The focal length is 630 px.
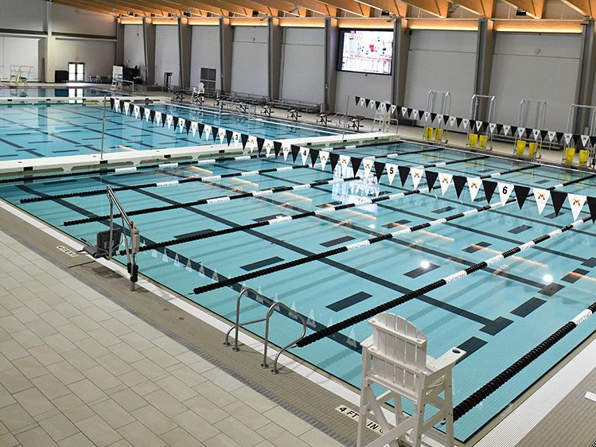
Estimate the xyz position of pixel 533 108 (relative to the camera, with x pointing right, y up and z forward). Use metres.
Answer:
(7.33, 3.58, 19.40)

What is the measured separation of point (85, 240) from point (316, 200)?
172 inches

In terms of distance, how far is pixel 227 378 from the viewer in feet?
15.2

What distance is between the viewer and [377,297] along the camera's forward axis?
22.9ft

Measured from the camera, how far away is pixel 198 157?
14611mm

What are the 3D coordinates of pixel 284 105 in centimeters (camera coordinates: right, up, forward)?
(-56, 492, 2634)

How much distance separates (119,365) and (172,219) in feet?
17.0

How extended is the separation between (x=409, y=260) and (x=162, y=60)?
2809 centimetres

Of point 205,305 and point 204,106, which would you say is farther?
point 204,106

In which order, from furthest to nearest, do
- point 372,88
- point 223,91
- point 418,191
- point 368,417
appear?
point 223,91 > point 372,88 > point 418,191 > point 368,417

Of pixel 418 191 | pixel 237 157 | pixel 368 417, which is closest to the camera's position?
pixel 368 417

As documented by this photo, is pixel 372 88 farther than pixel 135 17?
No

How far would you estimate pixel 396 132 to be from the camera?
810 inches

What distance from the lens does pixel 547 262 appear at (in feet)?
28.3

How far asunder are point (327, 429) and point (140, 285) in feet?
9.92

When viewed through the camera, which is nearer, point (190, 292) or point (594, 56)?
point (190, 292)

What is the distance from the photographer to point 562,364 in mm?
5237

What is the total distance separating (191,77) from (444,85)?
14.9m

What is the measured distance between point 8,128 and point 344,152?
368 inches

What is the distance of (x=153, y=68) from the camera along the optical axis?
112 ft

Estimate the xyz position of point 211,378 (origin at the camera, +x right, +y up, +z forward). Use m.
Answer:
(-0.63, -1.13, 4.64)

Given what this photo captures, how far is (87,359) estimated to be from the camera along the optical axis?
4.82 metres

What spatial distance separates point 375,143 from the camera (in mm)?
18879
